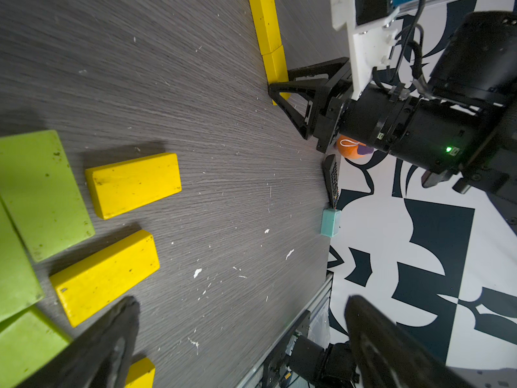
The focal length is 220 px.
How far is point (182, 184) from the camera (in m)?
0.197
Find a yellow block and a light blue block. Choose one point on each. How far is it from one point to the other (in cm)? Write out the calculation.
Yellow block: pixel (100, 278), depth ≈ 13.8 cm
Light blue block: pixel (330, 222), depth ≈ 53.8 cm
Difference in the image plane ≈ 31.9 cm
Depth difference = 53.8 − 13.8 = 40.0 cm
Total distance = √(difference in the image plane² + depth difference²) = √(31.9² + 40.0²) = 51.2 cm
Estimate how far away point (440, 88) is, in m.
0.187
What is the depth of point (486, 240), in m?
0.491
